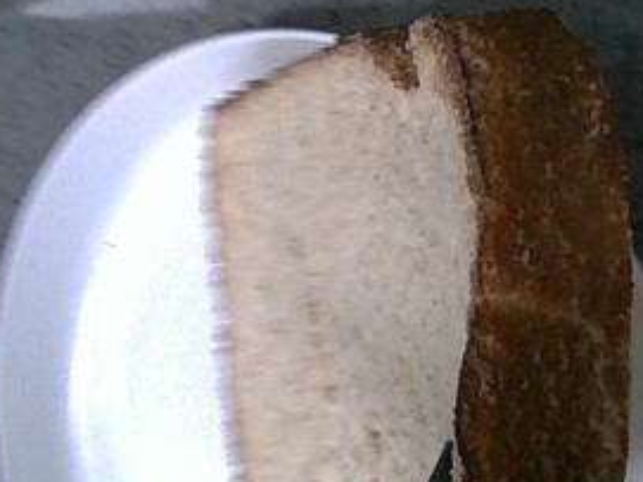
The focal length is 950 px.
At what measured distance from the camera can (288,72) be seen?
0.18 metres

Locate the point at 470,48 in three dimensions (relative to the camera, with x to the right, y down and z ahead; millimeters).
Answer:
(14, -18, 89)

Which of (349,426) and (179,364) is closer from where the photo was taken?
(349,426)

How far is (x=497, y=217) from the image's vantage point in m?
0.08

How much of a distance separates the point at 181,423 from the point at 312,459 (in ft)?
0.18

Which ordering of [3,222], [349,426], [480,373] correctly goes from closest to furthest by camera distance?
[480,373]
[349,426]
[3,222]

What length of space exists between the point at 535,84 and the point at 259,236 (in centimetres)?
11.3

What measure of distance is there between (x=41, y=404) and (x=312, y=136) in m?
0.12

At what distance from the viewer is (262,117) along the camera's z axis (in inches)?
7.35

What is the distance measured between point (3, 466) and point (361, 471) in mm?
115

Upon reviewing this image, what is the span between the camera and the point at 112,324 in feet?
0.80

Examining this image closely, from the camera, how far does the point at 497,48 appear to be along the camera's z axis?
0.09 metres

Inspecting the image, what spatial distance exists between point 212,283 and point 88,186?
0.129 feet

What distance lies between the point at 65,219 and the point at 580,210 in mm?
172

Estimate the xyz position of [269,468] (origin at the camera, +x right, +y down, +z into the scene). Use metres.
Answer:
(-0.011, 0.048, 0.201)

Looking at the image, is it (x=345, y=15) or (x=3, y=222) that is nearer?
(x=345, y=15)

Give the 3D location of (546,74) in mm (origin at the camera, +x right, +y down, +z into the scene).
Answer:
(21, -16, 88)

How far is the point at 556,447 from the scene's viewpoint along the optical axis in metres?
0.08

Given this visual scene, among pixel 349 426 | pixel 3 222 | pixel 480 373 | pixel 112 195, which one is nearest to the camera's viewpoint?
pixel 480 373

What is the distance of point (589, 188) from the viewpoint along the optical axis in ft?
0.27

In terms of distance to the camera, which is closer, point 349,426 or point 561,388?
point 561,388

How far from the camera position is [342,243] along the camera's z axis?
0.17 metres

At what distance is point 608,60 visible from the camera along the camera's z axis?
165 millimetres
